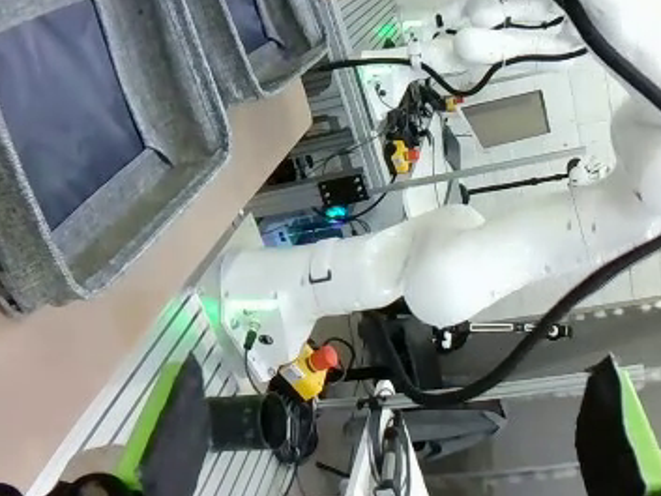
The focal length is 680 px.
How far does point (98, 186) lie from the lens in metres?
0.566

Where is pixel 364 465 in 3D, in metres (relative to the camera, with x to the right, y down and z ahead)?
(0.059, 0.397, 1.200)

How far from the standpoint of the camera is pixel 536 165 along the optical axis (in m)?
3.238

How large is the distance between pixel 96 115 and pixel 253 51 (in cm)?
37.1

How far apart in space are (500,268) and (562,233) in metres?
0.093

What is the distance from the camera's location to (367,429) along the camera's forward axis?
4.147ft

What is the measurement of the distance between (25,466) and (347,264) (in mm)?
589

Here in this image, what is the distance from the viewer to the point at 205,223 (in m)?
0.733

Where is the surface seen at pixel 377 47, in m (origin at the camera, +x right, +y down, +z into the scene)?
(0.161, -0.696, 2.295)

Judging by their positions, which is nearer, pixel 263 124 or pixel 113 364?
pixel 113 364

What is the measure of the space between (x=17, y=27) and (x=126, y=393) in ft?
1.490

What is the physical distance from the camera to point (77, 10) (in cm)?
55.0

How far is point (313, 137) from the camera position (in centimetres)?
217.7

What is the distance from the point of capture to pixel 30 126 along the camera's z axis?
0.489 m

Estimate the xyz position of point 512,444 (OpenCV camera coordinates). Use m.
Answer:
(0.926, 1.023, 3.335)

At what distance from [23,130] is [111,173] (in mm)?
116

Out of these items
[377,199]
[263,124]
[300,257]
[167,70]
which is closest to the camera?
[167,70]

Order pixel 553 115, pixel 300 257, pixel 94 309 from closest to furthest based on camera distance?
pixel 94 309 → pixel 300 257 → pixel 553 115

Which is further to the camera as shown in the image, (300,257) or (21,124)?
(300,257)

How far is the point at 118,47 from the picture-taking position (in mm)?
601

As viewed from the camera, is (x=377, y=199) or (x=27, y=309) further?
(x=377, y=199)

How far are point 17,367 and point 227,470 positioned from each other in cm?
57.3

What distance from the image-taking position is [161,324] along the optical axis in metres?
0.867
